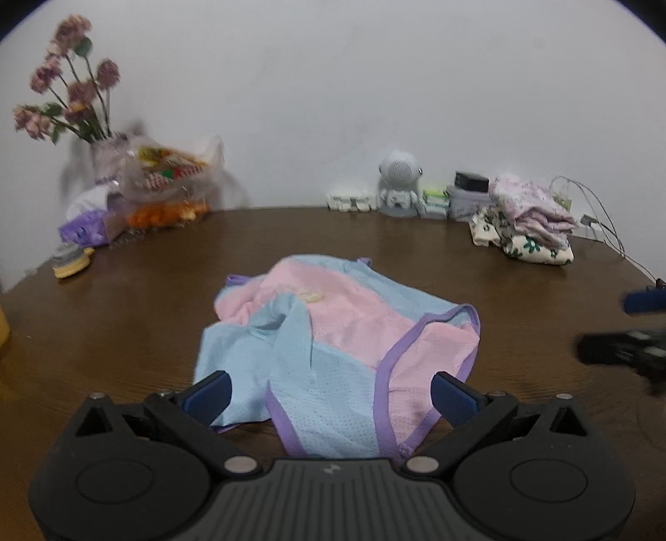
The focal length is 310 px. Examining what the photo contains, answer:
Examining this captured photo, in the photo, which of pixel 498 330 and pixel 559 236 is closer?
pixel 498 330

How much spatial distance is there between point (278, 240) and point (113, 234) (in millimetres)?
406

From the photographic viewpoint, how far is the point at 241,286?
326 millimetres

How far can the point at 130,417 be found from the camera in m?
0.076

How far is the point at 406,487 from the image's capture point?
0.171 feet

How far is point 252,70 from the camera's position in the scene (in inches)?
20.40

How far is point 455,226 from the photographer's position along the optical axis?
0.552 meters

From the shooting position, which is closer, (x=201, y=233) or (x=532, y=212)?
(x=532, y=212)

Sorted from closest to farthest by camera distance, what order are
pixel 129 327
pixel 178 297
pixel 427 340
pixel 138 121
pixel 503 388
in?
1. pixel 503 388
2. pixel 427 340
3. pixel 129 327
4. pixel 178 297
5. pixel 138 121

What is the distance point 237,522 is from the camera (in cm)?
4.2

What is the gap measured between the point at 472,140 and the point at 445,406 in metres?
0.637

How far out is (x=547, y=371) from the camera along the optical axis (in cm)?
23.2

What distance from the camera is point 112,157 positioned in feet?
1.688

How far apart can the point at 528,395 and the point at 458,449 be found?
8.04 inches

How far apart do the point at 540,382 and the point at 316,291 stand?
0.769 ft

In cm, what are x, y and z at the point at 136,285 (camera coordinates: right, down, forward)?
(-28.4, -2.3, 38.2)

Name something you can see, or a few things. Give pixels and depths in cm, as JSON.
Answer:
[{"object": "dark brown wooden tabletop", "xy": [520, 316], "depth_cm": 30.7}]

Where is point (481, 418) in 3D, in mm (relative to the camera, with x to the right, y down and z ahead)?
(43, 33, 77)
